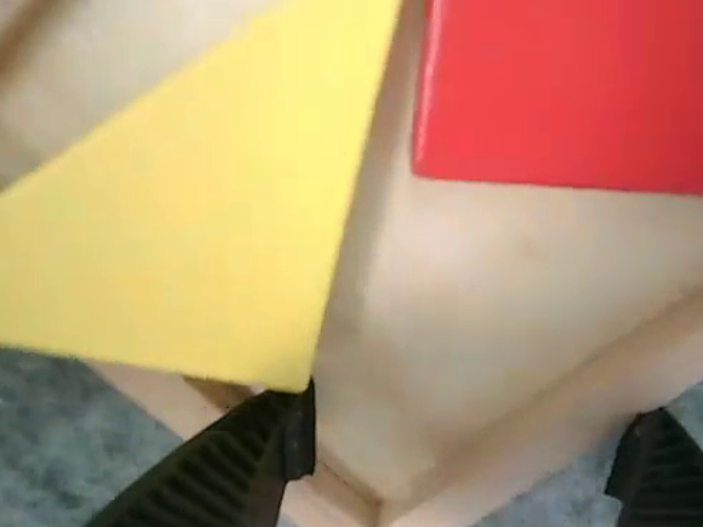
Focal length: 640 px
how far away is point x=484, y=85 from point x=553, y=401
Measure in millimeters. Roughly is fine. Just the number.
60

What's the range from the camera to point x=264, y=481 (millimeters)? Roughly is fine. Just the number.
101

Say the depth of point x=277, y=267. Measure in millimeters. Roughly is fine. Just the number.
101

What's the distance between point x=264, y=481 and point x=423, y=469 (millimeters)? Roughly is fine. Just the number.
41

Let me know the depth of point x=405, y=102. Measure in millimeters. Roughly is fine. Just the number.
101

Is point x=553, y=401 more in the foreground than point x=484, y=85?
nope

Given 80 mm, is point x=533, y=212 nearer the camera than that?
nope

